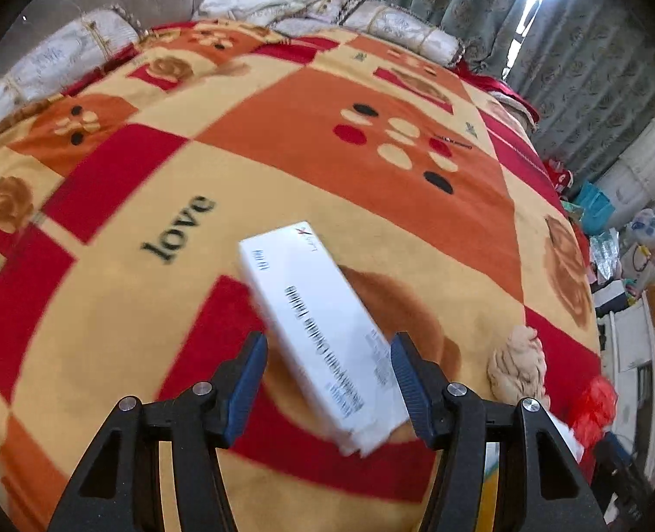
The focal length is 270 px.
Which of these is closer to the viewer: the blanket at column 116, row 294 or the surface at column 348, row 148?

the blanket at column 116, row 294

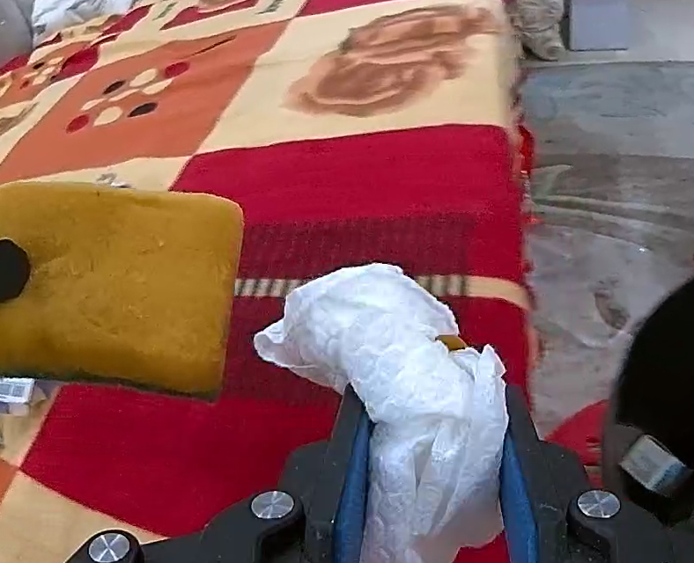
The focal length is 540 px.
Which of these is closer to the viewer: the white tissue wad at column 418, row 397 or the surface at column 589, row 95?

the white tissue wad at column 418, row 397

